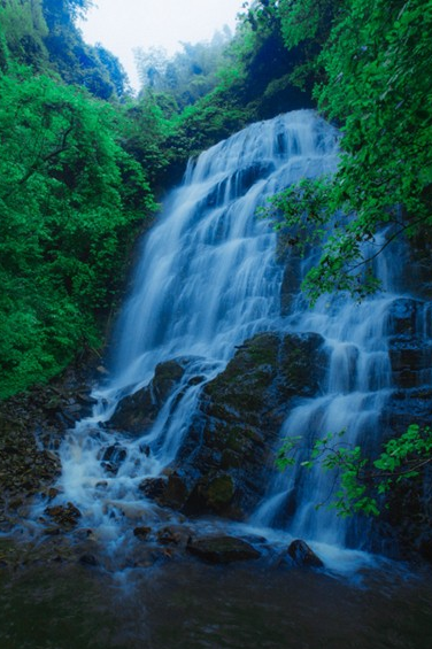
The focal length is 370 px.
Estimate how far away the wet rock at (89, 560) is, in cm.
464.8
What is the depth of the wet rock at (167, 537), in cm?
533.6
